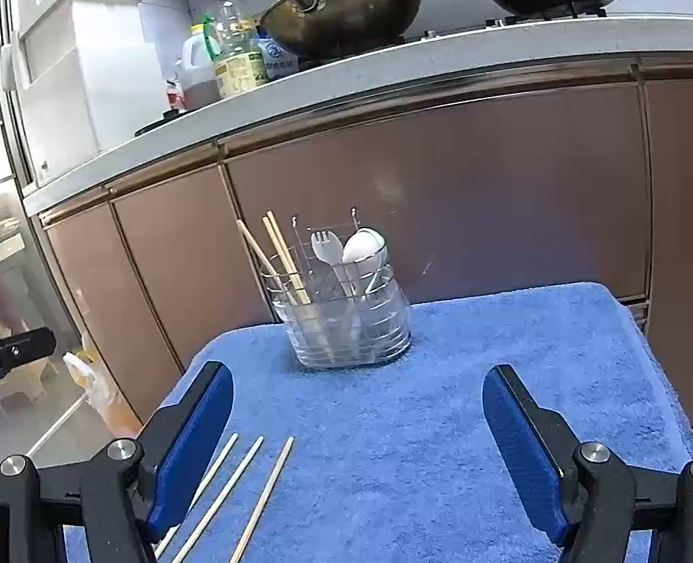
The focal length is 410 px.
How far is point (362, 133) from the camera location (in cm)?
47.6

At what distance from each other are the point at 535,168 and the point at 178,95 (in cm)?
79.6

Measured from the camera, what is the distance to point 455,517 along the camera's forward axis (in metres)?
0.259

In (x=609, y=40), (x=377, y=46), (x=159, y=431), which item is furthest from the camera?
(x=377, y=46)

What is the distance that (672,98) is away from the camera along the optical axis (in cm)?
34.6

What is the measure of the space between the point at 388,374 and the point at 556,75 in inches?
15.67

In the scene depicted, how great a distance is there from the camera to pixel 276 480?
1.113 ft

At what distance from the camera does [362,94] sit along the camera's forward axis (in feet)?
1.481

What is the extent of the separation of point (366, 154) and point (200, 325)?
42.1cm

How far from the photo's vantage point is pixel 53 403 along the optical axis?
2.939 ft

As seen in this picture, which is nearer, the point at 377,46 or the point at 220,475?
the point at 220,475

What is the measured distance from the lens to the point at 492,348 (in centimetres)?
42.6

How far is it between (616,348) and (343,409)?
0.294 m

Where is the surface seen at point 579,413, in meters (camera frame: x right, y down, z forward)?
(0.204, 0.119, 0.304)

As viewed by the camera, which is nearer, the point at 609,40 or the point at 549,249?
the point at 609,40

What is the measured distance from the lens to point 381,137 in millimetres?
472

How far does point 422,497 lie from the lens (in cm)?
28.5

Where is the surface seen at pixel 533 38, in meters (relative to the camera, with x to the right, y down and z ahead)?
(0.210, -0.270, 0.363)

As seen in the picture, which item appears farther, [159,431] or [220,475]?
[220,475]

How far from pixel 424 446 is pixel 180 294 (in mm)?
503

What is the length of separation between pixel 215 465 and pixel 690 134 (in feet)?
2.242

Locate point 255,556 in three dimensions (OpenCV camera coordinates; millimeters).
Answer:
(-73, 220, 266)

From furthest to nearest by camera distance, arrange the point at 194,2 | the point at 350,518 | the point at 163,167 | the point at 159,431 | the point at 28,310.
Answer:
1. the point at 194,2
2. the point at 28,310
3. the point at 163,167
4. the point at 350,518
5. the point at 159,431
